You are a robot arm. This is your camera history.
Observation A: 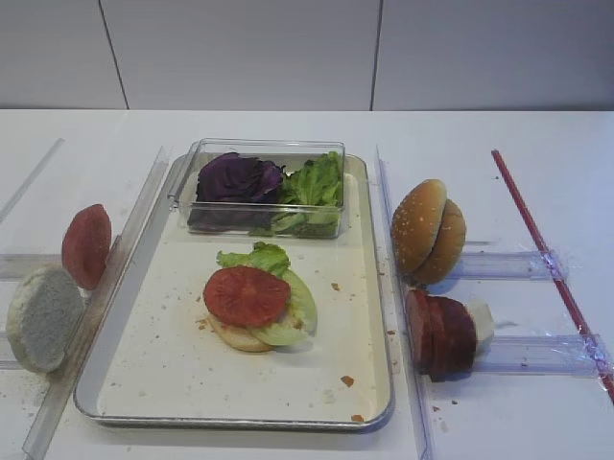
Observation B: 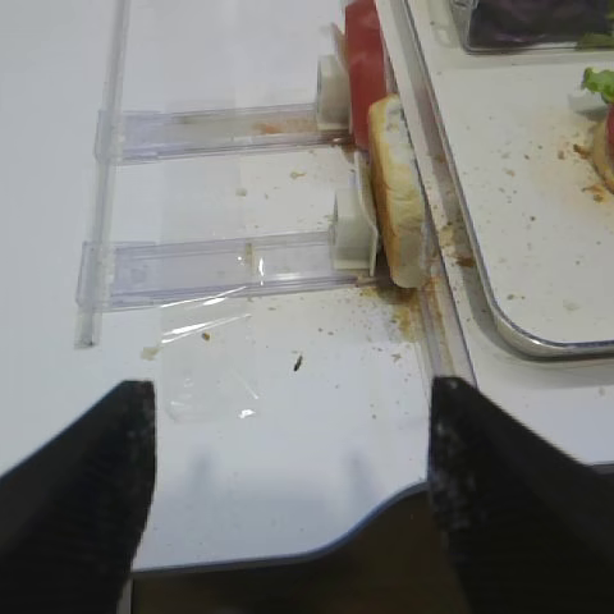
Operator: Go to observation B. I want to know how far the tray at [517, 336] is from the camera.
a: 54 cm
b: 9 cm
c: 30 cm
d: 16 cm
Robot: c: 30 cm
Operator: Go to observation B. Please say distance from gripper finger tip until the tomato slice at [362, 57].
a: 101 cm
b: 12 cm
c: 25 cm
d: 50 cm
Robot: c: 25 cm
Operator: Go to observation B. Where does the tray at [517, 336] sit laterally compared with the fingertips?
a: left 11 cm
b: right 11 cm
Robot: b: right 11 cm
